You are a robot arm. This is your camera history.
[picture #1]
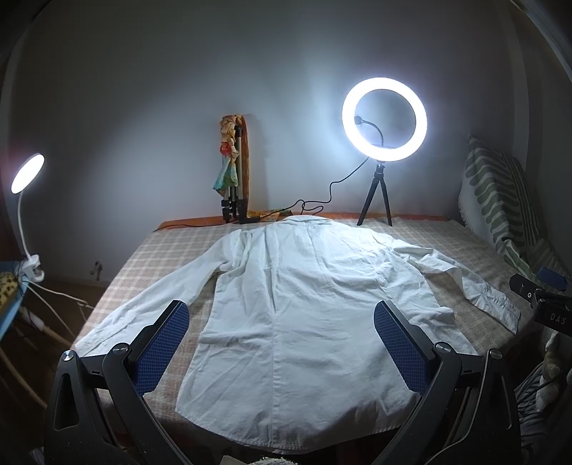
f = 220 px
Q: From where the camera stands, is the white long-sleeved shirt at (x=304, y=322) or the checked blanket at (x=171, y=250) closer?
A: the white long-sleeved shirt
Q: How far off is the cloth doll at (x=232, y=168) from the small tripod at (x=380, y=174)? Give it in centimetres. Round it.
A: 45 centimetres
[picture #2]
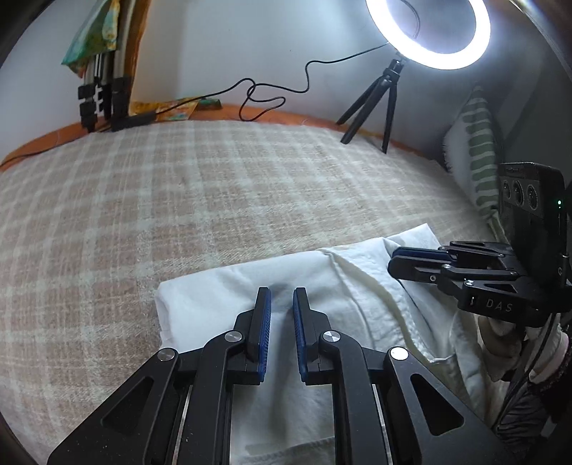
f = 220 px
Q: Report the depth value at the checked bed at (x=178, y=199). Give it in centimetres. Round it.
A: 17 centimetres
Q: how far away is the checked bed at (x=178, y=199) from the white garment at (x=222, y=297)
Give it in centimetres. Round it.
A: 10 centimetres
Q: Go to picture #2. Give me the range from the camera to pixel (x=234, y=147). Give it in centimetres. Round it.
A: 24 centimetres
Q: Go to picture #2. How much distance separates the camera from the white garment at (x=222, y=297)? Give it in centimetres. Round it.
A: 11 centimetres
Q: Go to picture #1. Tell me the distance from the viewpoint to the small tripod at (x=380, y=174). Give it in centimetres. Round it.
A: 63 centimetres
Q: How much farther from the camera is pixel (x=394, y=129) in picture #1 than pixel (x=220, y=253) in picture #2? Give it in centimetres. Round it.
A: 43 centimetres
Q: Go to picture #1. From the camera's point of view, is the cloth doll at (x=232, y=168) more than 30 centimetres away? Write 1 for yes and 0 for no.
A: 1
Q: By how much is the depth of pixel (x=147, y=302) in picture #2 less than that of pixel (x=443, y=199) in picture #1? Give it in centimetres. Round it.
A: 68 centimetres
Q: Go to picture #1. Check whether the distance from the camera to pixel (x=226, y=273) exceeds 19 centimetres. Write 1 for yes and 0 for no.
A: 1
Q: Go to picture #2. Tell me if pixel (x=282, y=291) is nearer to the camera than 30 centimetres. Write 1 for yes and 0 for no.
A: 1
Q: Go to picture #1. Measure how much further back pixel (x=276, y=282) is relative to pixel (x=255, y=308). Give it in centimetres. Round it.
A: 6 centimetres
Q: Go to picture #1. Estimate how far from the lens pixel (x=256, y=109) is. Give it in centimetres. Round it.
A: 60 centimetres
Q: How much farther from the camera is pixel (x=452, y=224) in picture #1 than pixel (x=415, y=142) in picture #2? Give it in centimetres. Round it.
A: 11 centimetres
